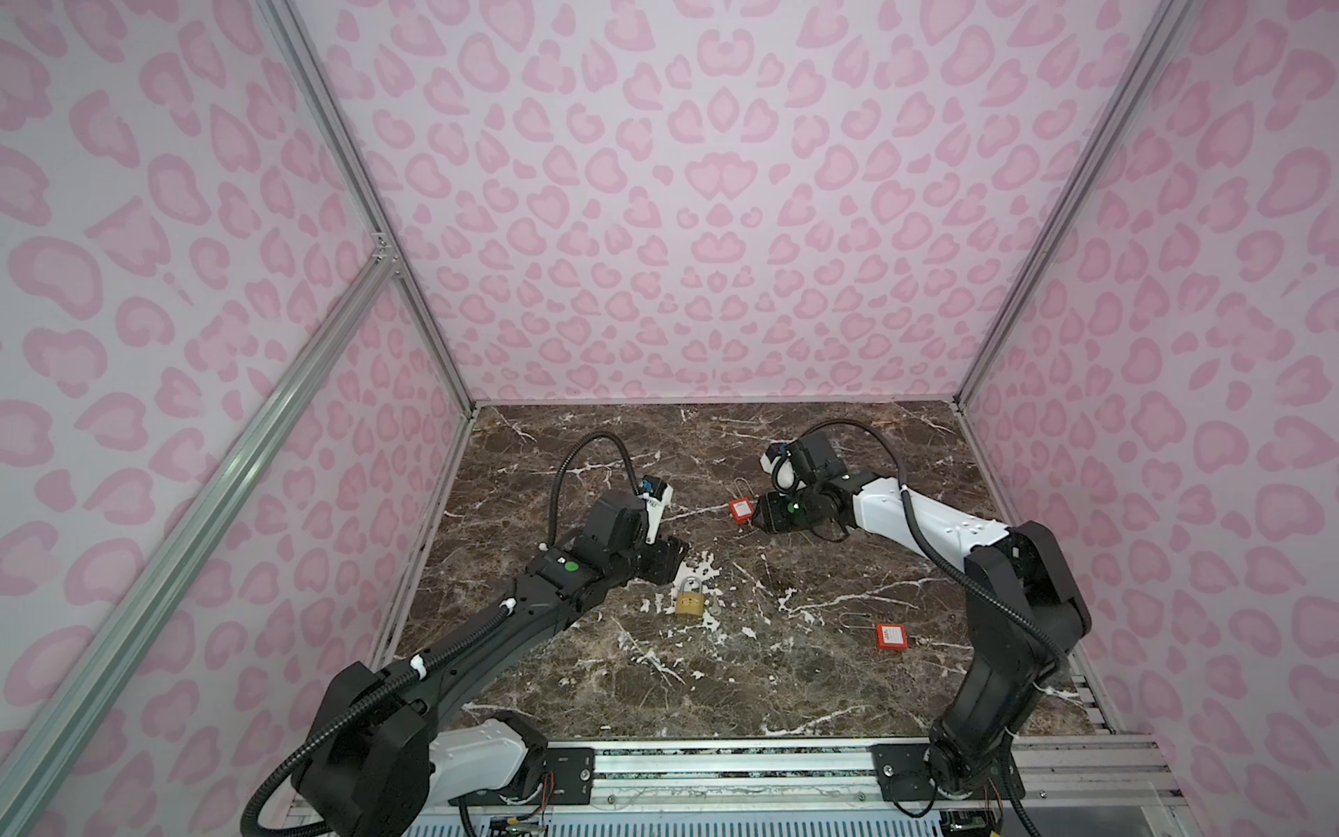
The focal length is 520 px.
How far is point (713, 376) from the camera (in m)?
1.224
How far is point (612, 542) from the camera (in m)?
0.639
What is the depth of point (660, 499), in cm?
74.9
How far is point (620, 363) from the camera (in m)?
1.185
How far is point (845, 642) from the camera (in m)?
0.874
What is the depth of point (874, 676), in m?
0.839
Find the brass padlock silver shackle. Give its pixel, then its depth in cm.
(690, 594), 93.3 cm
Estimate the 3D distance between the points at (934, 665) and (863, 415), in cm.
55.8
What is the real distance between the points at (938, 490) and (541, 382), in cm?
90.3
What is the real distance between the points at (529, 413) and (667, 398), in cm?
32.6
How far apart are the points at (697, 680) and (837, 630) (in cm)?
25.2
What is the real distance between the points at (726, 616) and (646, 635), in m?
0.139
